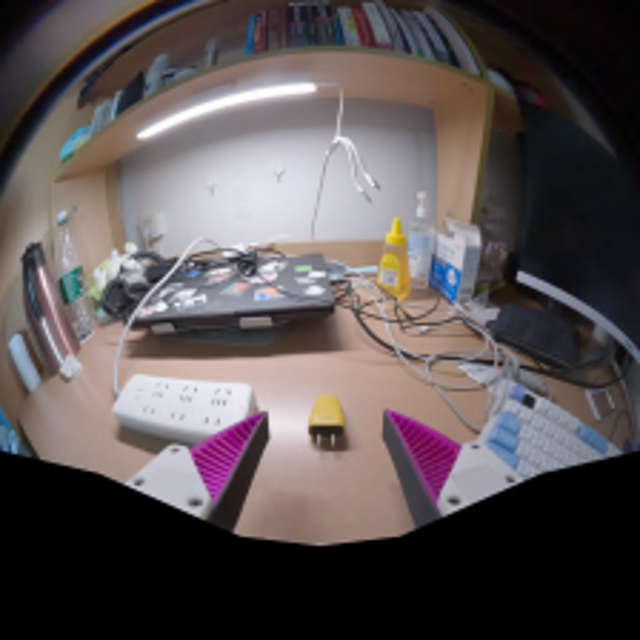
Prompt: If I'm looking through this camera, how far away is the surface at (504, 210)?
A: 69.5 centimeters
B: 11.7 centimeters
C: 38.4 centimeters
D: 21.2 centimeters
Response: C

Prompt: Between the surface at (158, 464) and the surface at (324, 378), what's closest to the camera?
A: the surface at (158, 464)
B: the surface at (324, 378)
Response: A

Prompt: How far off is the surface at (390, 178) from whoever took this picture?
A: 37.1 centimeters
B: 21.8 centimeters
C: 63.0 centimeters
Response: C

Prompt: Next: the surface at (481, 281) or the surface at (164, 227), which is closer to the camera?
A: the surface at (481, 281)
B: the surface at (164, 227)
Response: A

Prompt: The surface at (390, 178) and the surface at (324, 378): distance?
A: 115.8 centimeters
B: 62.0 centimeters
Response: B

Prompt: How far does the surface at (375, 321) lie from the point of view of this shot?
A: 84.3 centimeters
B: 369.0 centimeters
C: 176.4 centimeters
D: 40.3 centimeters
Response: D

